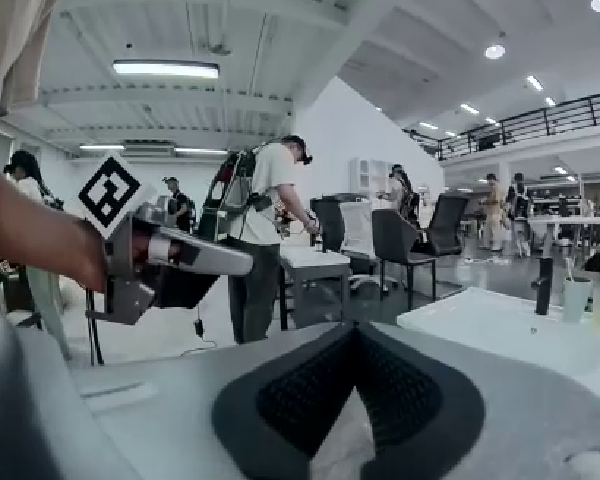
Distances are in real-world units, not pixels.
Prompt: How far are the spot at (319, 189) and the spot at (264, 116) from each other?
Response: ~1.70 m.

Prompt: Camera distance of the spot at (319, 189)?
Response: ~3.57 m.

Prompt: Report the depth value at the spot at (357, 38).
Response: ~1.39 m.

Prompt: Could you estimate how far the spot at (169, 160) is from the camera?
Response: ~5.13 m.

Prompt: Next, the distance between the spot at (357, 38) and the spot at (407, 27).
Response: ~4.80 m.

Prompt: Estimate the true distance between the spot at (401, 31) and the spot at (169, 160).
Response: ~6.77 m.

